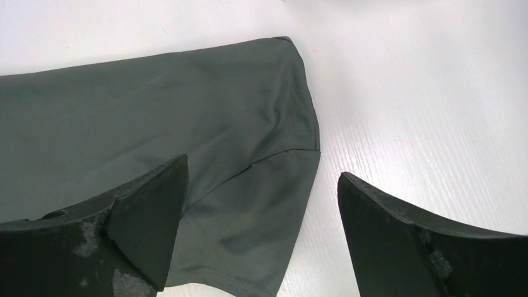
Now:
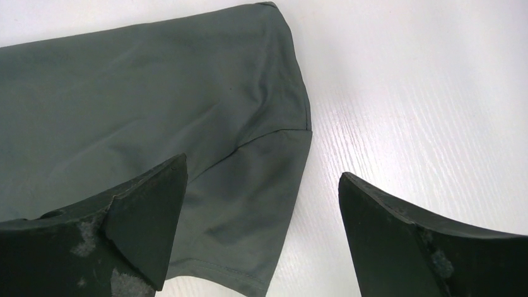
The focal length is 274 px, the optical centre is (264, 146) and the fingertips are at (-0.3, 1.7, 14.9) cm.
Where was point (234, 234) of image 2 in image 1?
[245, 244]
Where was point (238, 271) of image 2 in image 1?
[246, 281]
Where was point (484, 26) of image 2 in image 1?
[481, 61]
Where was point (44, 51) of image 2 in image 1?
[87, 74]
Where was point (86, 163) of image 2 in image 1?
[115, 172]
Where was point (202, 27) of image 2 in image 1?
[225, 57]
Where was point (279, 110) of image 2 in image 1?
[291, 132]
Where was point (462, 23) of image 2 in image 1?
[461, 59]
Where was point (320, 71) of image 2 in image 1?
[329, 98]
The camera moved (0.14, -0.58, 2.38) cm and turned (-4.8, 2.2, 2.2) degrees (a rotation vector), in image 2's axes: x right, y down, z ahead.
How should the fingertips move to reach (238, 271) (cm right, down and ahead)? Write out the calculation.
In image 1: (246, 281)
Lens distortion: small
With the camera's turn undone = (246, 281) rotated by (4.8, -2.2, -2.2) degrees = (241, 255)
Shift in y = 255 - 271 = -16 px
Pixels from centre = 255 - 146 = 109 px
Depth = (focal length × move down - pixels from centre × move ahead) / shift = (274 × (-0.58) - 109 × 2.38) / (-16) = (-158.92 - 259.42) / (-16) = -418.34 / (-16) = 26.1 cm
Right of the camera ≈ -2.6 cm
Down from the camera ≈ 12.0 cm
Offset = (right, down, depth) - fingertips = (-2.6, 12.0, 26.1) - (-0.3, 1.7, 14.9) = (-2.3, 10.3, 11.2) cm
Between the fingers? no
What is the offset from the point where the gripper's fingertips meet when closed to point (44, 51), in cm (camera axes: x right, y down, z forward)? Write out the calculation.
In image 1: (87, 74)
Lens distortion: small
With the camera's turn undone = (87, 74) rotated by (4.8, -2.2, -2.2) degrees = (64, 54)
Shift in x = 64 - 44 = 20 px
Pixels from centre = 64 - 264 = -200 px
Depth = (focal length × move right - pixels from centre × move ahead) / shift = (274 × 0.14 - (-200) × 2.38) / 20 = (38.36 - (-476)) / 20 = 514.36 / 20 = 25.7 cm
Right of the camera ≈ -21.0 cm
Down from the camera ≈ -9.0 cm
Offset = (right, down, depth) - fingertips = (-21.0, -9.0, 25.7) - (-0.3, 1.7, 14.9) = (-20.7, -10.7, 10.8) cm
Between the fingers? no
